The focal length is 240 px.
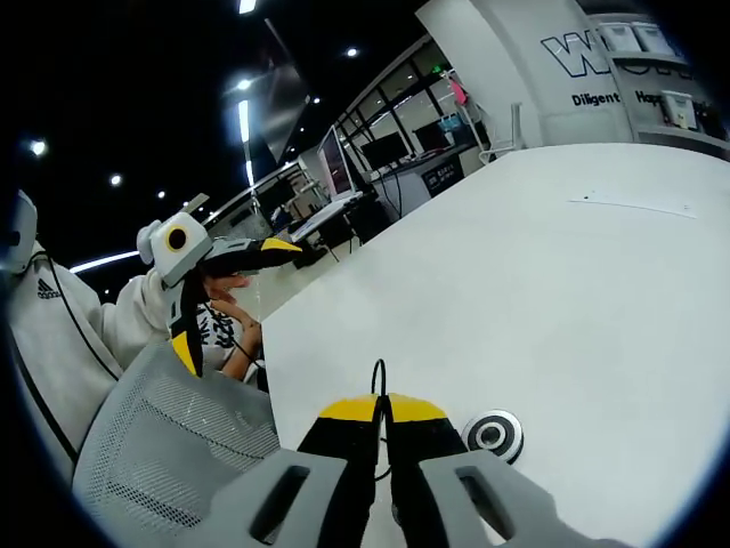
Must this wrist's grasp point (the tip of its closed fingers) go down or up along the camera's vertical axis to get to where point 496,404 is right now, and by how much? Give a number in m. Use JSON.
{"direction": "down", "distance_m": 0.032}

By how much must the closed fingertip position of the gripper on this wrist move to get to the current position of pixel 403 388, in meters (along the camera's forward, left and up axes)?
(0.085, -0.022, -0.039)

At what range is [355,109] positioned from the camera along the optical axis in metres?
4.019

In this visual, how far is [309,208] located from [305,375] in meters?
4.746

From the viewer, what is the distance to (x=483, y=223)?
1.356ft

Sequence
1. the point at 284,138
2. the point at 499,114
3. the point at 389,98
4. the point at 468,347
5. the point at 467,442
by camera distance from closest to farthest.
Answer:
the point at 467,442, the point at 468,347, the point at 284,138, the point at 499,114, the point at 389,98

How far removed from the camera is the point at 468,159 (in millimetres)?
2062

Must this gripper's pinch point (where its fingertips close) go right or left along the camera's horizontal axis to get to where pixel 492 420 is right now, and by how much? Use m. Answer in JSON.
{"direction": "right", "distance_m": 0.073}

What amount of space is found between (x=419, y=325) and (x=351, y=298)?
0.171m

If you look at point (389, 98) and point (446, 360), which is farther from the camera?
point (389, 98)

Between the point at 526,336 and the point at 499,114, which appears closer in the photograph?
the point at 526,336

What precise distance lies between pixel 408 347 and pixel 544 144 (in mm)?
1177

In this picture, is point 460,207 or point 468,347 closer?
point 468,347

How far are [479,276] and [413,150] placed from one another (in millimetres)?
4148

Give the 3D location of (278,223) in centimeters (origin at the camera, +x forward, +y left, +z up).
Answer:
(361.9, 156.3, 93.4)

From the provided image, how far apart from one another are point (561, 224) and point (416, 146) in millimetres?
4047

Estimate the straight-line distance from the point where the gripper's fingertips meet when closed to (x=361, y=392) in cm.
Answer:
12.0

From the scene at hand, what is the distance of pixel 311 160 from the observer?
4.853m

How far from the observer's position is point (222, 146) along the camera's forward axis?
9.769 feet

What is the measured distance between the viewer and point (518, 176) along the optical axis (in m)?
0.540

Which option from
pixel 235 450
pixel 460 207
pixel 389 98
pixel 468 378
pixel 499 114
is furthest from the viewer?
pixel 389 98

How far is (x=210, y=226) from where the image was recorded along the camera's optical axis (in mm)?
4575

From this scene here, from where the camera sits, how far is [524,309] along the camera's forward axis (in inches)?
8.27

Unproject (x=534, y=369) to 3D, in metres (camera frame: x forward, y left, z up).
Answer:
(0.155, -0.128, -0.071)

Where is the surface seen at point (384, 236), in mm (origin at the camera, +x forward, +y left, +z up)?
(621, -24, 114)

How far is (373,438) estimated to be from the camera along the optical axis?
68mm

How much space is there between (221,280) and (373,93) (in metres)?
4.678
